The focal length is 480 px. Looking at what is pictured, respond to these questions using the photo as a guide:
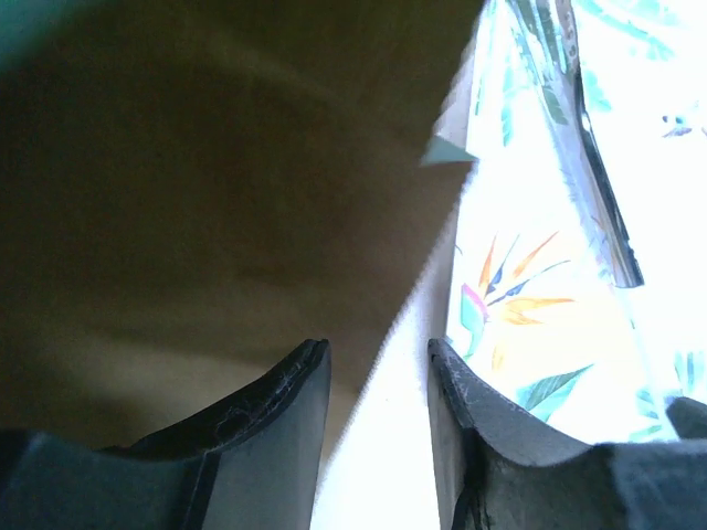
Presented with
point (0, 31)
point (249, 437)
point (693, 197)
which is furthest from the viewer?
point (693, 197)

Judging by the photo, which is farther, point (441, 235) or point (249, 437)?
point (441, 235)

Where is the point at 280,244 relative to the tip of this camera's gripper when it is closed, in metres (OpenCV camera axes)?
(-0.039, -0.034, 0.061)

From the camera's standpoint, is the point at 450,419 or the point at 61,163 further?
the point at 61,163

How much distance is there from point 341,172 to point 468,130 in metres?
0.059

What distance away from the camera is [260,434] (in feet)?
0.253

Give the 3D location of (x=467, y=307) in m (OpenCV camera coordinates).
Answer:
(0.053, 0.020, 0.215)

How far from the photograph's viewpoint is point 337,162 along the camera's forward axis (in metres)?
0.206

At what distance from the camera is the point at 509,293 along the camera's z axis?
0.216 meters

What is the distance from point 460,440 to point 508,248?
151mm

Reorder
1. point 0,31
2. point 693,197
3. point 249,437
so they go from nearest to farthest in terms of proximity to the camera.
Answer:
point 249,437, point 0,31, point 693,197

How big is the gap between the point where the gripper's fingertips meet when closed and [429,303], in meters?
0.074

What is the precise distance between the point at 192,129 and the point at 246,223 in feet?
0.142

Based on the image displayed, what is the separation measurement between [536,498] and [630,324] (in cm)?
21.4

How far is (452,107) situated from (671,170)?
0.111 metres

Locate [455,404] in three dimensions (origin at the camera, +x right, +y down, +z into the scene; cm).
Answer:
(2.0, 2.7, 9.1)

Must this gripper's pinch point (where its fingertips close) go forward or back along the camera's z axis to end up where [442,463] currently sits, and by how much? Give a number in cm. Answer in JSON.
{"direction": "back", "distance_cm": 4.7}

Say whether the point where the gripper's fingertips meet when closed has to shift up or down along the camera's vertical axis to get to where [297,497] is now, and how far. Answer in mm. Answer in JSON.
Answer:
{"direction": "down", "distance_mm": 25}

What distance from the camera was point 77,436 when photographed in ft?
0.698

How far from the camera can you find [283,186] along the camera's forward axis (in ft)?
0.676

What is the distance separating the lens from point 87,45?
7.67 inches

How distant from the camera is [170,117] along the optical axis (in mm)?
200

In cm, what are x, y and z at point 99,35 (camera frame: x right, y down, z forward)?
(-9.8, -8.9, 19.5)

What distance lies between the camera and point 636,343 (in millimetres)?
222

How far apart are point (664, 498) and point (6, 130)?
0.780 feet

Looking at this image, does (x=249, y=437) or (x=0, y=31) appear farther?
(x=0, y=31)

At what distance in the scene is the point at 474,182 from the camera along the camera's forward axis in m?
0.209
